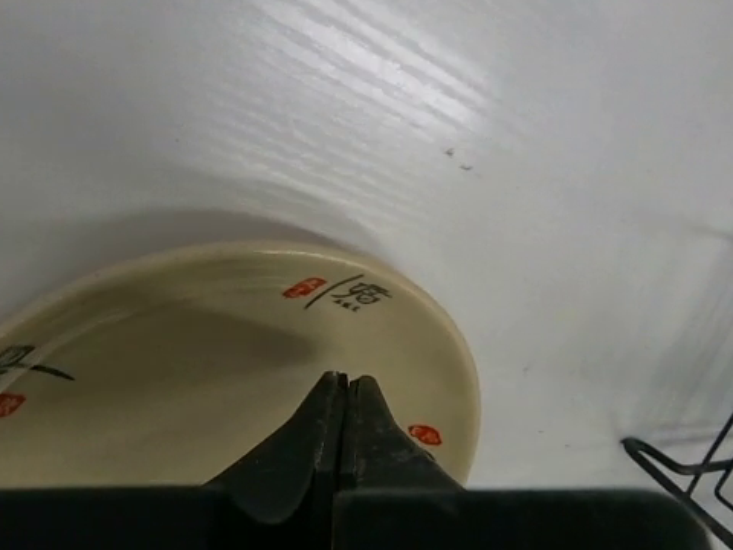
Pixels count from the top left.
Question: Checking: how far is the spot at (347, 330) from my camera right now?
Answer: 6.0 in

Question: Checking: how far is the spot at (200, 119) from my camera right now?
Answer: 4.8 in

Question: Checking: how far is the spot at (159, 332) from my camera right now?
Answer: 5.2 in

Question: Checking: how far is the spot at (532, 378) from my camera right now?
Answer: 8.1 in

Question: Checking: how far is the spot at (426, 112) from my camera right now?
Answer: 5.7 in

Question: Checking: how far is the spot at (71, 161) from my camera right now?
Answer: 4.5 in

